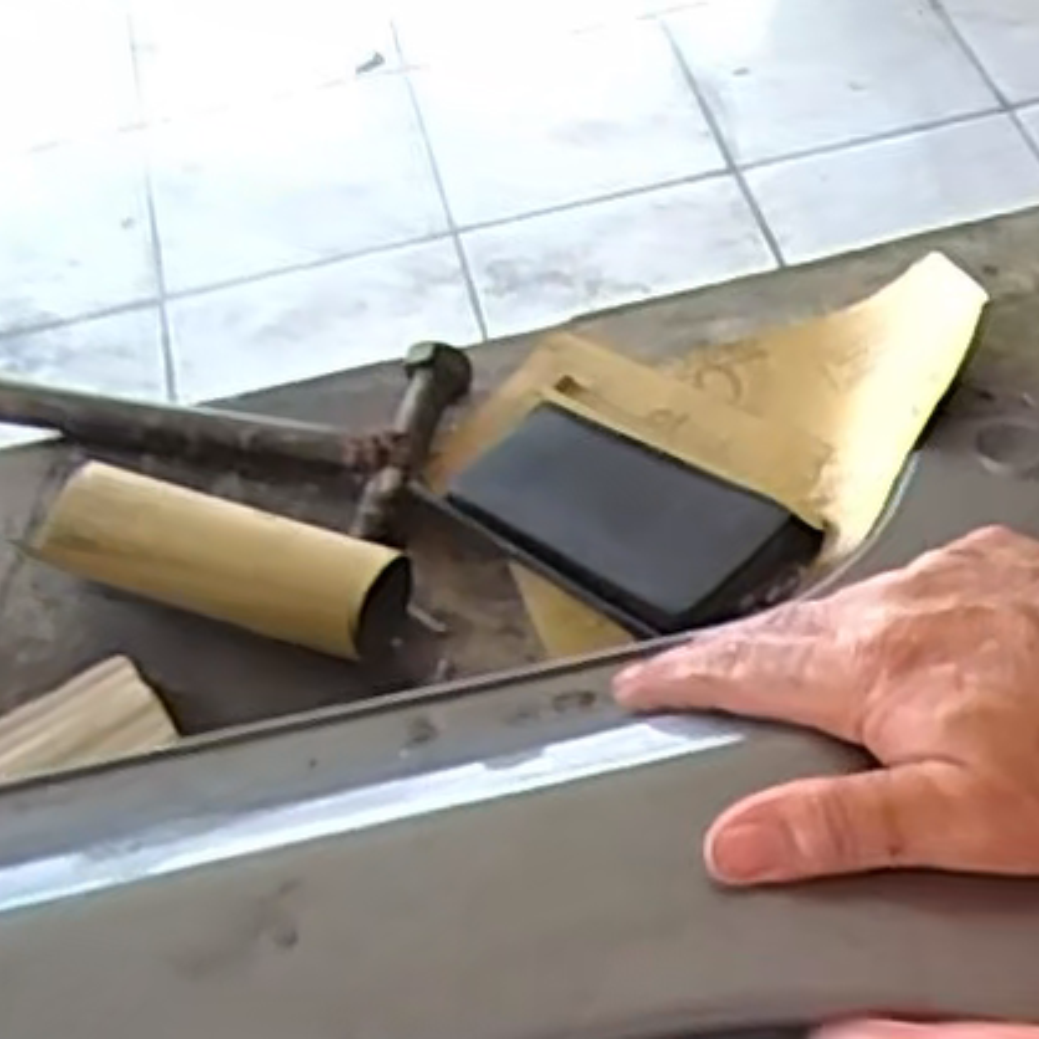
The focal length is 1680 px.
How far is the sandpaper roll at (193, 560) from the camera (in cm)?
64.0
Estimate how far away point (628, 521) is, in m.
0.638
